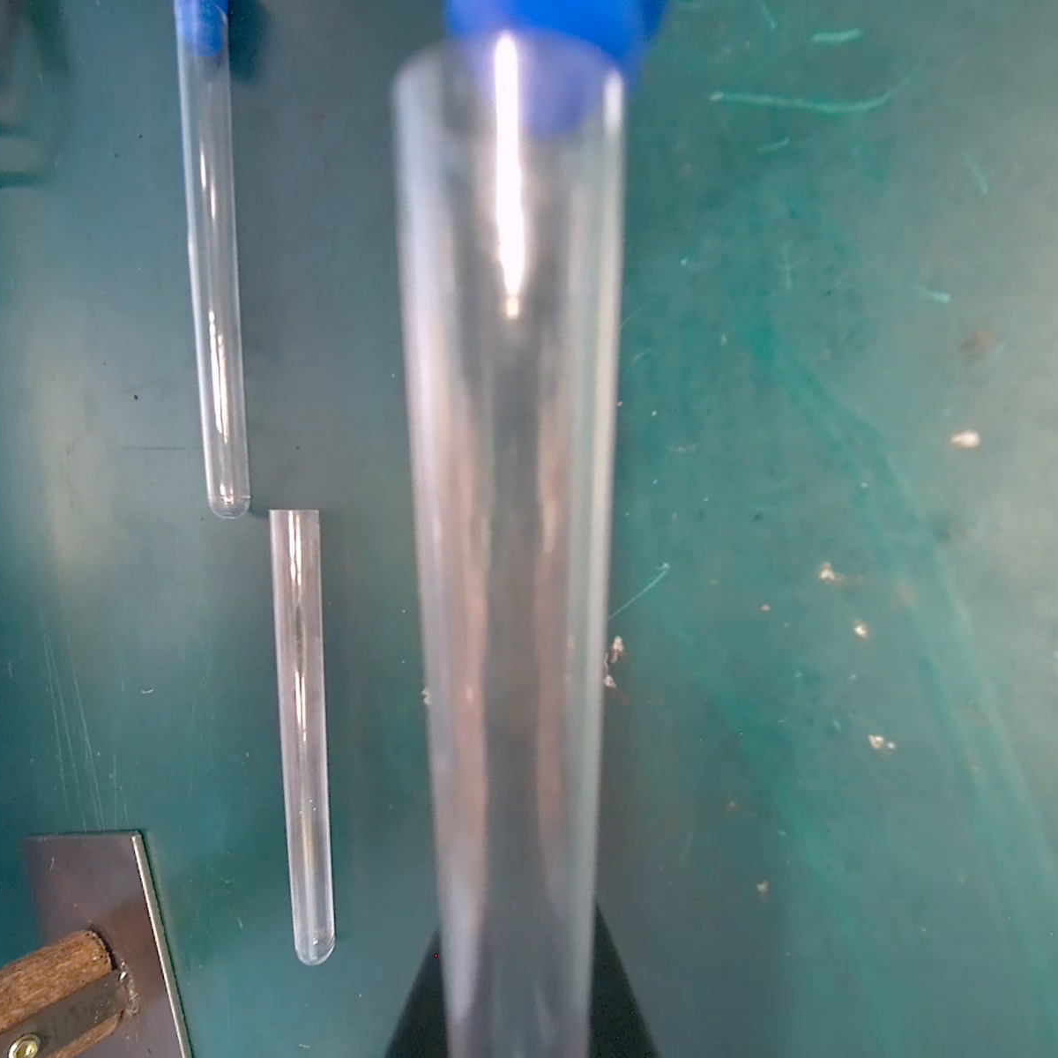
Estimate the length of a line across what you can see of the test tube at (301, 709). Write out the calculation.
Actual size ~ 14.9 cm
Endpoints: (294, 511), (312, 964)
Size in pixels = sqrt((312 - 294)**2 + (964 - 511)**2) = 453 px
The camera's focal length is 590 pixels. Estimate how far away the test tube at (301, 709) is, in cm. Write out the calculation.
Distance = focal length * actual size / size in pixels = 590 * 14.9 / 453 = 19.4 cm
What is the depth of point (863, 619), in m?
0.116
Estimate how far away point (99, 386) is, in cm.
25.1
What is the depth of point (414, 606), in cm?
17.4
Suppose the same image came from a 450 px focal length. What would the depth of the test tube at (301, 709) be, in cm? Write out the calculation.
Distance = focal length * actual size / size in pixels = 450 * 14.9 / 453 = 14.8 cm
